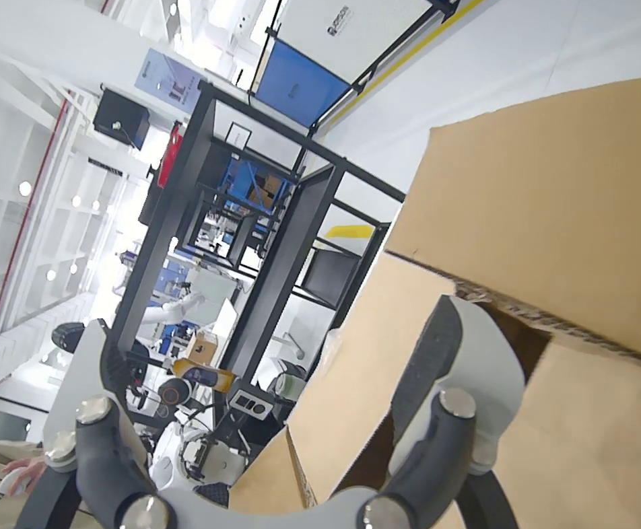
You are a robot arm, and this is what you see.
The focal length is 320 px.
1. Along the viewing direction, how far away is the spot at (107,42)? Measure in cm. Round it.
317 cm.
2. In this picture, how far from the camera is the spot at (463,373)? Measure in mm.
79 mm.
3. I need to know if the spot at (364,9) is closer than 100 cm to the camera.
No.
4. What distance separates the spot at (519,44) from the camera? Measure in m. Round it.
1.49 m.
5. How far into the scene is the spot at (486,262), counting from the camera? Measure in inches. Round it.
8 in.
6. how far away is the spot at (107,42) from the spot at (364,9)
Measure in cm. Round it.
271 cm.
